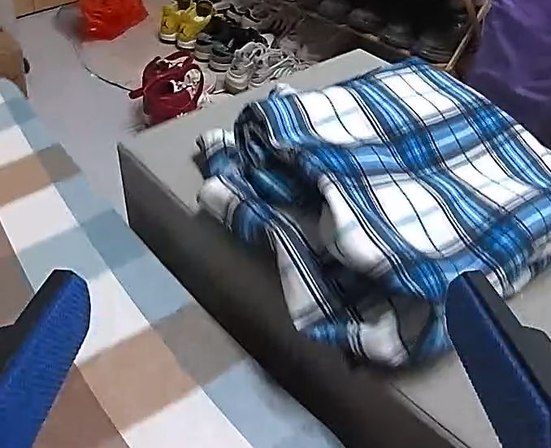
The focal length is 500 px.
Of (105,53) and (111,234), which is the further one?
(105,53)

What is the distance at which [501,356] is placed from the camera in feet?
0.30

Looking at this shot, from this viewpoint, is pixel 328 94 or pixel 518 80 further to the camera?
pixel 518 80

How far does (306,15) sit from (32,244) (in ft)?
4.28

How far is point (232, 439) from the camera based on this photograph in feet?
1.05

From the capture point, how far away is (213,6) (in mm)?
1539

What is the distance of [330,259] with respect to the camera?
1.065 feet

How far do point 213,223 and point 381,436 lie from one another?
0.20m

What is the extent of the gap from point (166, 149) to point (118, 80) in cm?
106.5

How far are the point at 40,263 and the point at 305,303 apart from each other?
24.1 centimetres

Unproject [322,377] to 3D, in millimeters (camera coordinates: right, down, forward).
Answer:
(33, 111, 349)

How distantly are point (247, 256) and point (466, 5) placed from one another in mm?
987

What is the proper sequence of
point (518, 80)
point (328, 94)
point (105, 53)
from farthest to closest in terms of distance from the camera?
point (105, 53) → point (518, 80) → point (328, 94)

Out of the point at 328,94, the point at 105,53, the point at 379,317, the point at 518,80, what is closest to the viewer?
the point at 379,317

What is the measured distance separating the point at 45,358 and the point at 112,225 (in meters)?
0.37

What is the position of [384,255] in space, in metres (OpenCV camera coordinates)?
(0.065, 0.020, 0.293)

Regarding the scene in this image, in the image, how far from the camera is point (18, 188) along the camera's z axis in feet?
1.52

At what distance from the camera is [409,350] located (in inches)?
11.58

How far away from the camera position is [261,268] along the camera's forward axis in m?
0.36

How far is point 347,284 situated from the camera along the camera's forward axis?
12.57 inches

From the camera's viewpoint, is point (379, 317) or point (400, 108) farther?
point (400, 108)

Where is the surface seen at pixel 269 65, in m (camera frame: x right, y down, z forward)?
(-0.017, -0.446, 1.370)

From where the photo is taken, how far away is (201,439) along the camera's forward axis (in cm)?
31.7
